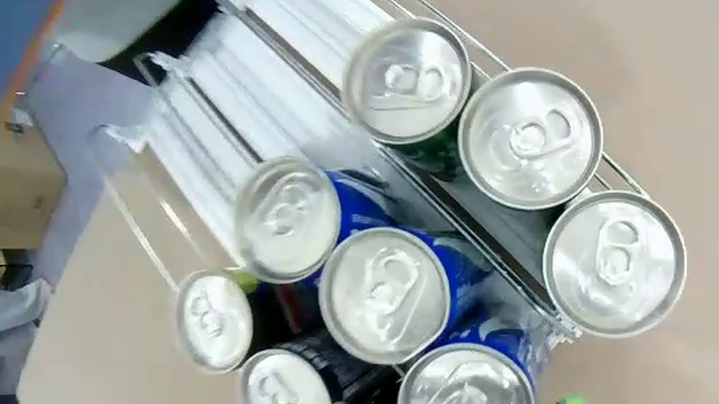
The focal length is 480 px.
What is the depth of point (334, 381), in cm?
21.1
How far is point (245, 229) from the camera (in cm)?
19.5
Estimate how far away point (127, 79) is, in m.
1.480
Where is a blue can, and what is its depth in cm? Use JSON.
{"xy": [298, 210], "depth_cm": 19.0}
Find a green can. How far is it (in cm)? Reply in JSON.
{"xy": [408, 83], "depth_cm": 17.5}
